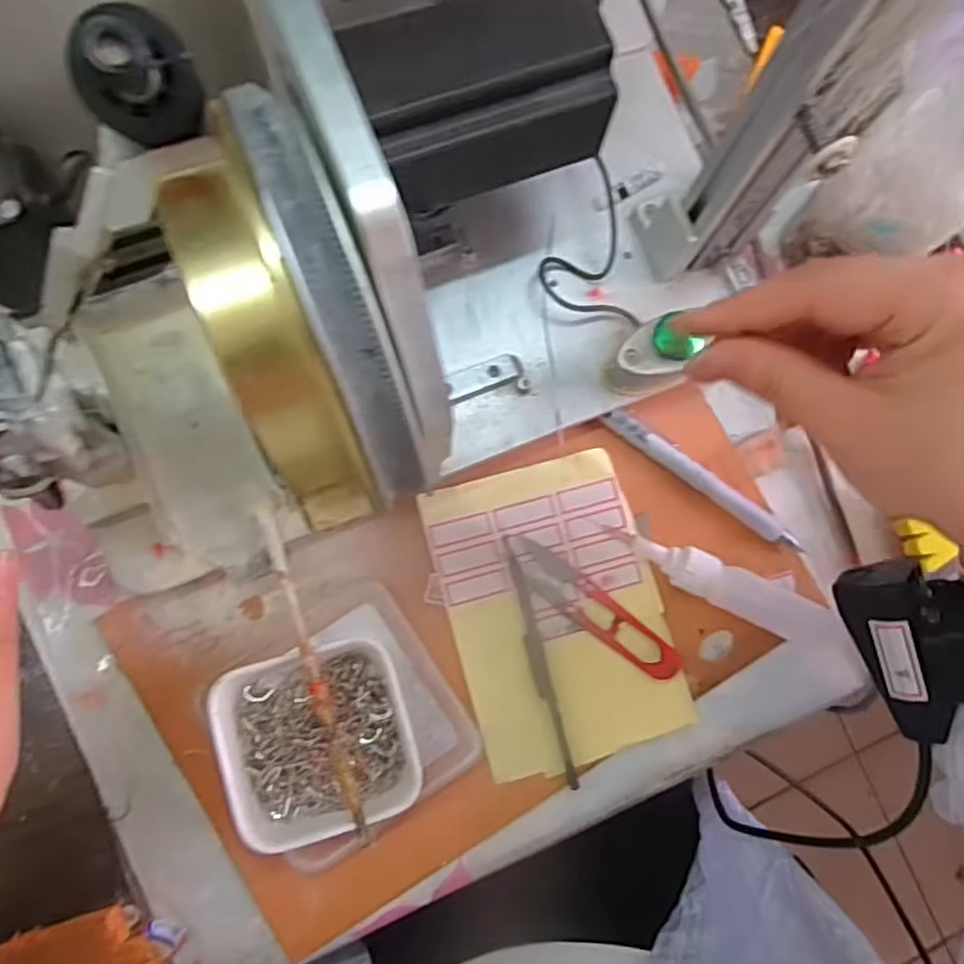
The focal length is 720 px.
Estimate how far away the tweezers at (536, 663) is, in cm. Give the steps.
Opposite edges: (507, 539), (570, 789)
Physical size across the line of sight ≈ 12.9 cm
Size in the image = sqrt((570 - 507)^2 + (789 - 539)^2) = 258 px
Depth = focal length * physical size / size in the image = 720 * 12.9 / 258 = 36.0 cm
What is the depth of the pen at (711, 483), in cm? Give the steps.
Opposite edges: (606, 414), (802, 550)
Physical size across the line of sight ≈ 12.6 cm
Size in the image = sqrt((802 - 606)^2 + (550 - 414)^2) = 239 px
Depth = focal length * physical size / size in the image = 720 * 12.6 / 239 = 38.0 cm
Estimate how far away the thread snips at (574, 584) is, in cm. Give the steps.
Opposite edges: (511, 546), (675, 677)
Physical size across the line of sight ≈ 10.7 cm
Size in the image = sqrt((675 - 511)^2 + (677 - 546)^2) = 210 px
Depth = focal length * physical size / size in the image = 720 * 10.7 / 210 = 36.7 cm
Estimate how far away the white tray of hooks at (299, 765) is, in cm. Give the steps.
Opposite edges: (219, 773), (410, 720)
Physical size across the line of sight ≈ 9.2 cm
Size in the image = sqrt((410 - 219)^2 + (773 - 720)^2) = 198 px
Depth = focal length * physical size / size in the image = 720 * 9.2 / 198 = 33.5 cm
